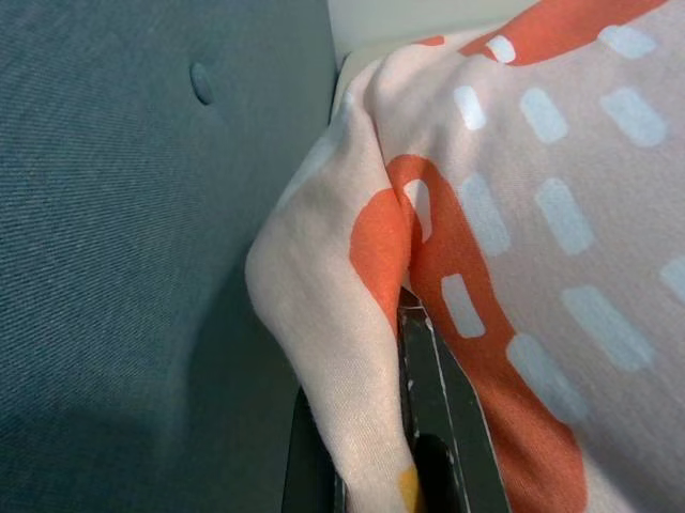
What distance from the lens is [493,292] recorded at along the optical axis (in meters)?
0.09

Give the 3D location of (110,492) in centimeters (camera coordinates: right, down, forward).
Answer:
(-9.0, 9.1, 16.6)

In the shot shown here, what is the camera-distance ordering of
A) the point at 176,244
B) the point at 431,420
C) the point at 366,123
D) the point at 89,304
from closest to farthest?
the point at 431,420
the point at 366,123
the point at 89,304
the point at 176,244

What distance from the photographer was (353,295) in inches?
3.05

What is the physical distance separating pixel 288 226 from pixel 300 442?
4.7 centimetres

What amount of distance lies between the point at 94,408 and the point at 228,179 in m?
0.16

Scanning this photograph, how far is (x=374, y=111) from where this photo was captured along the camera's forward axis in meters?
0.12

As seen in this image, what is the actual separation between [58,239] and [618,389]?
0.17 m

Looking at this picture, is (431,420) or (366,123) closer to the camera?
(431,420)

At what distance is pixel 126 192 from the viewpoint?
18.3cm

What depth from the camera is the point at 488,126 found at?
10.2cm

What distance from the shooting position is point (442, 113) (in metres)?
0.12

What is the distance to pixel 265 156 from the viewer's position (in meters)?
0.35

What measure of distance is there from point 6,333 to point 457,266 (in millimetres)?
132

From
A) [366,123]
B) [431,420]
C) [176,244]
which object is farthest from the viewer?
[176,244]

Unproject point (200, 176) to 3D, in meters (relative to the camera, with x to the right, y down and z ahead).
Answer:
(-0.082, -0.044, 0.244)

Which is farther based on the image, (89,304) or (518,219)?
(89,304)

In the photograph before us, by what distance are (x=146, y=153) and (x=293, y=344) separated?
0.16 m

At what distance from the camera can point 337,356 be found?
0.236ft

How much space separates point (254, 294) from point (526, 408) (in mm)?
58

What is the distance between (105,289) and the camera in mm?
168

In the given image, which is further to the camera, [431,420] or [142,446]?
[142,446]

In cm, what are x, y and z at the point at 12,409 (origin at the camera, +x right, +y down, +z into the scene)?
(-10.0, 4.6, 12.9)
